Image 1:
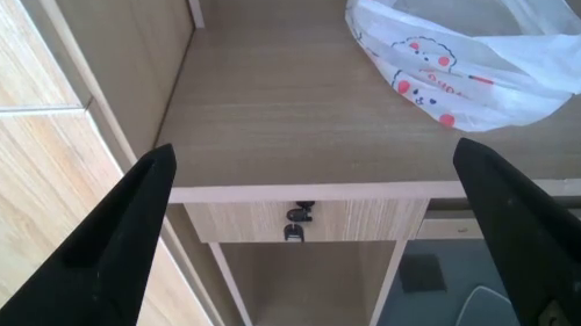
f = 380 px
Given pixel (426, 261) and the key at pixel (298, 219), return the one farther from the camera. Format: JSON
{"value": "pixel (426, 261)"}
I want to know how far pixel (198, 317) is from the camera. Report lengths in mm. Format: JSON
{"value_mm": 706}
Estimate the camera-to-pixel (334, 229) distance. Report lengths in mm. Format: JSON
{"value_mm": 493}
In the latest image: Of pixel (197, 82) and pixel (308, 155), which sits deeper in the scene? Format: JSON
{"value": "pixel (197, 82)"}
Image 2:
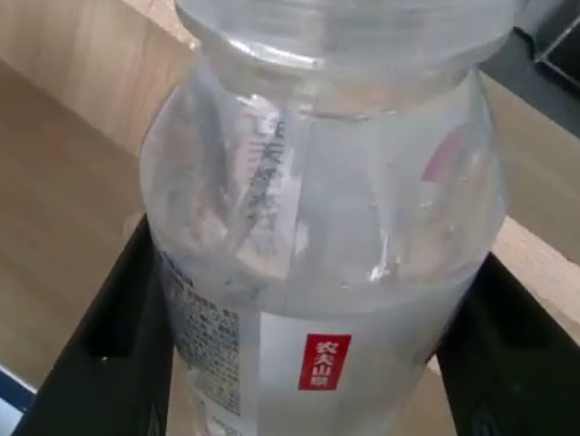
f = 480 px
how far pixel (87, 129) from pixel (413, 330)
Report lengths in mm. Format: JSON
{"value_mm": 539}
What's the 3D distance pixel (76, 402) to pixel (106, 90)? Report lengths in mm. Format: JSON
{"value_mm": 499}
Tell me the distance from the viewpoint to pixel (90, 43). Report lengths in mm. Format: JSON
{"value_mm": 487}
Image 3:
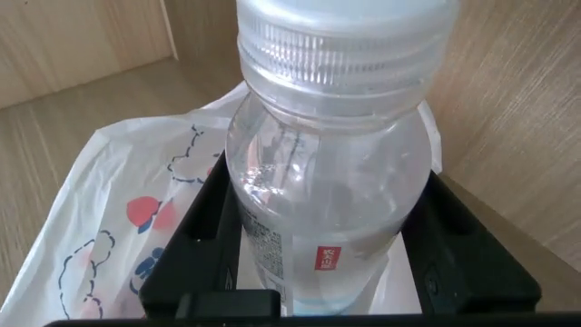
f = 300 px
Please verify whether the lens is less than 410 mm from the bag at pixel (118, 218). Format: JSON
{"value": true}
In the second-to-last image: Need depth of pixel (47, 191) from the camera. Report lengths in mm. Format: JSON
{"value_mm": 464}
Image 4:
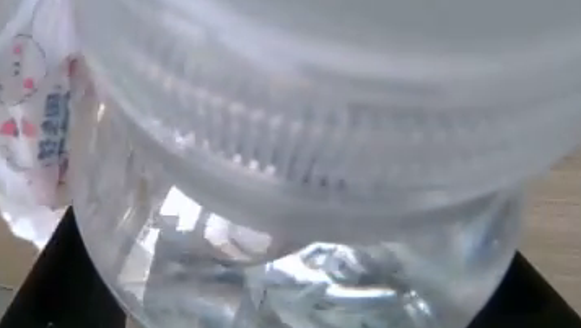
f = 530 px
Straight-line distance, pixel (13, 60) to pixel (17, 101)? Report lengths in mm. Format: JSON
{"value_mm": 55}
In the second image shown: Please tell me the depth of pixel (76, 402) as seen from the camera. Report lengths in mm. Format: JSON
{"value_mm": 71}
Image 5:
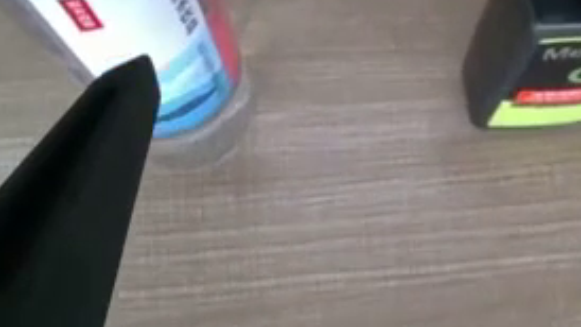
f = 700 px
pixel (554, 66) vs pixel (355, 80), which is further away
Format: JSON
{"value": "pixel (355, 80)"}
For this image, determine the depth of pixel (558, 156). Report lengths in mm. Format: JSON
{"value_mm": 314}
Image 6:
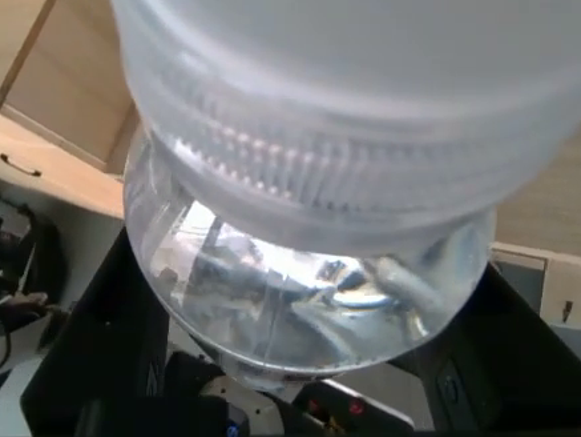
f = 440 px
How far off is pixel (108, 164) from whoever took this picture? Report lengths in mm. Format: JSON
{"value_mm": 934}
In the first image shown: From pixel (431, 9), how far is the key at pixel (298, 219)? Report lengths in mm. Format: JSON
{"value_mm": 392}
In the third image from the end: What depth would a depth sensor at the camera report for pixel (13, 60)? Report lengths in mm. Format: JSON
{"value_mm": 631}
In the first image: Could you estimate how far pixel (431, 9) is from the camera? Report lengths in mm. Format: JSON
{"value_mm": 592}
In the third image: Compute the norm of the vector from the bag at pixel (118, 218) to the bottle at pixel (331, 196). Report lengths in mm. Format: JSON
{"value_mm": 202}
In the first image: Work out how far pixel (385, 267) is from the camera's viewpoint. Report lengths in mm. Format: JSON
{"value_mm": 649}
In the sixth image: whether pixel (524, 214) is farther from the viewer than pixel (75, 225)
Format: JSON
{"value": false}
